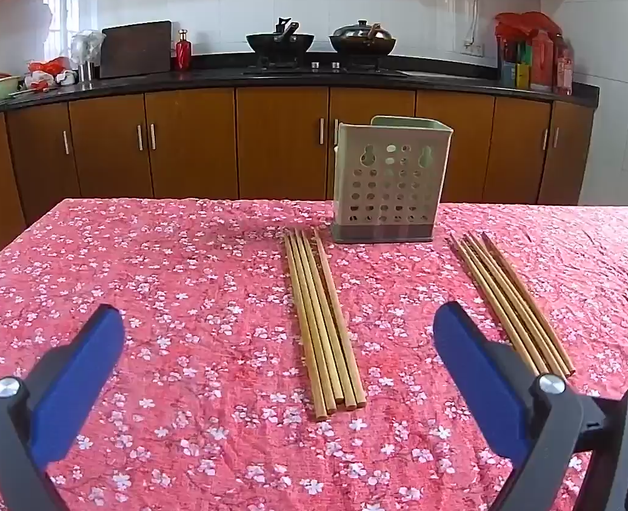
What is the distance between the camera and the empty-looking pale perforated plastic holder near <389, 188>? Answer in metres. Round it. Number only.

0.42

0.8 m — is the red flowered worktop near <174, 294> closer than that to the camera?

yes

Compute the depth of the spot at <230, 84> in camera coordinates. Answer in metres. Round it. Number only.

1.31

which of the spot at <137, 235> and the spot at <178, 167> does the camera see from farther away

spot at <178, 167>

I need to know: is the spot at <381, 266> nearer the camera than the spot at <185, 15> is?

yes

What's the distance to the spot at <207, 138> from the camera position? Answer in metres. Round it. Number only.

1.41

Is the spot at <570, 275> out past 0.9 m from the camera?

no

